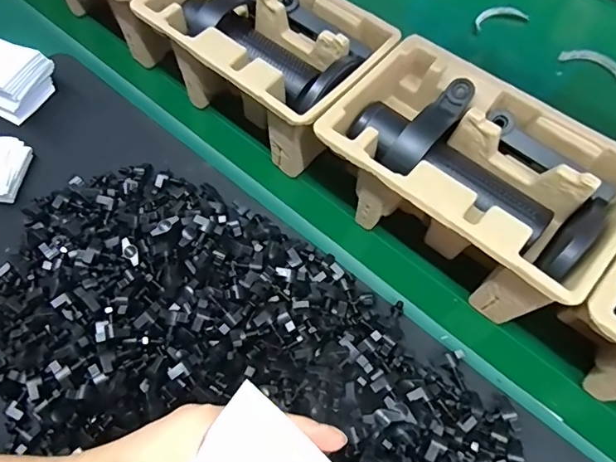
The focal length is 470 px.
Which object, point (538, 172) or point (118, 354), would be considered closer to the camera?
point (118, 354)

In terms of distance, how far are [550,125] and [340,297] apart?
0.221 metres

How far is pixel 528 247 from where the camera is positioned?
405 millimetres

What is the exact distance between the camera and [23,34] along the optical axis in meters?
0.596

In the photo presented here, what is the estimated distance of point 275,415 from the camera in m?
0.234

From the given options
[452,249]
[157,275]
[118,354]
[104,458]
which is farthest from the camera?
[452,249]

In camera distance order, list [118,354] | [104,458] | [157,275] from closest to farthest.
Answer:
[104,458], [118,354], [157,275]

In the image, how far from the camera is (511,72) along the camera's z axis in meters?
1.173

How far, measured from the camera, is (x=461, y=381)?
0.391 m

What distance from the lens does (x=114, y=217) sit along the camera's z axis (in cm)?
38.8

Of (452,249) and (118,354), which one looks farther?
(452,249)

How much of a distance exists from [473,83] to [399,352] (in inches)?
9.14

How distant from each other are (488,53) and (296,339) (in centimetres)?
102.8

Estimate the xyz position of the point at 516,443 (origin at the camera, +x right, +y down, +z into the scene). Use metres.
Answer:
(0.153, 0.158, 0.374)

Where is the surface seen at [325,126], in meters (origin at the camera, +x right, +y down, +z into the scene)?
(0.013, -0.085, 0.388)

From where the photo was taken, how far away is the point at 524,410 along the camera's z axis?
0.393 m

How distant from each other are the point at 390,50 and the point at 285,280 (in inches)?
8.93

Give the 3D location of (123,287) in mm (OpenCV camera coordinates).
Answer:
(-152, 46, 372)

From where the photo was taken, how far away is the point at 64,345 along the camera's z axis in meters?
0.349

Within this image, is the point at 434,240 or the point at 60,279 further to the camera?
the point at 434,240

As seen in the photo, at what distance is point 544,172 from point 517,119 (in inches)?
2.04

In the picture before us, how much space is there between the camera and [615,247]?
1.170ft

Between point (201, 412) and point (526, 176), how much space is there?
1.054ft
